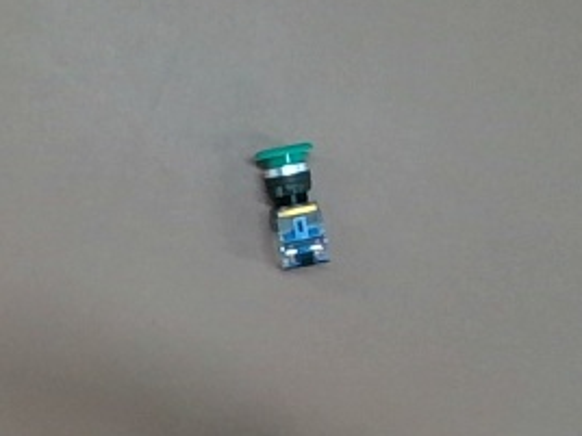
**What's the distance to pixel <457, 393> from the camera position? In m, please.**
0.599 m.

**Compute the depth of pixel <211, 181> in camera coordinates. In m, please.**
0.568 m.

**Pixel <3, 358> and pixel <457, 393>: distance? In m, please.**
0.314 m.

